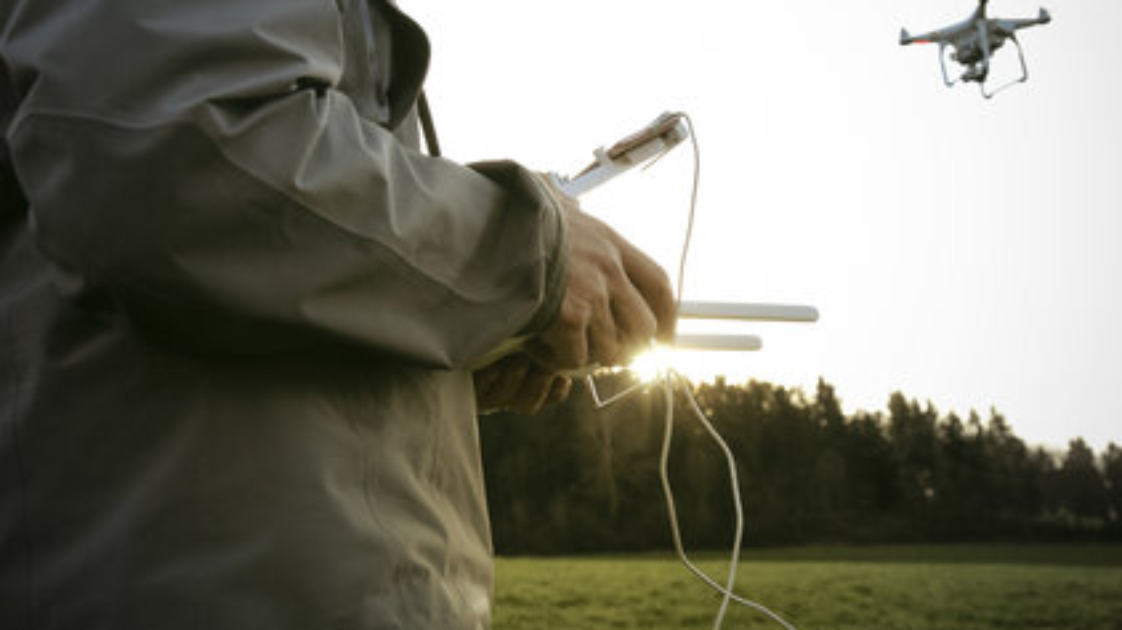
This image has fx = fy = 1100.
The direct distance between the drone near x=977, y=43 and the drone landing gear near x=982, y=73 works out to 0.8 feet.
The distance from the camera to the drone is 8.0 feet.
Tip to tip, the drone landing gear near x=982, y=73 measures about 0.6 feet.
